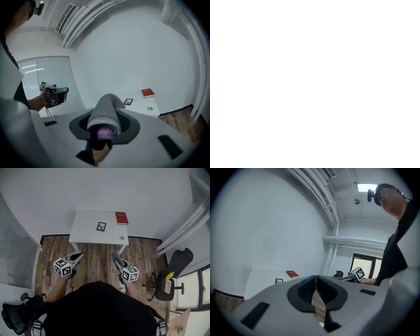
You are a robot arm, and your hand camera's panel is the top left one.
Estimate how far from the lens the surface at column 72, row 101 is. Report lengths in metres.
1.331 metres
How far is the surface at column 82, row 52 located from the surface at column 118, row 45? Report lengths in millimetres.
1209 millimetres
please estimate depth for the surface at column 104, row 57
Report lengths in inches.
41.6 inches
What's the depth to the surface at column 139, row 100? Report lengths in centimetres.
60.2 centimetres
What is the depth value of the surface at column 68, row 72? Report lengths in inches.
54.7 inches
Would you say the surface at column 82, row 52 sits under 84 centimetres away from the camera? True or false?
False
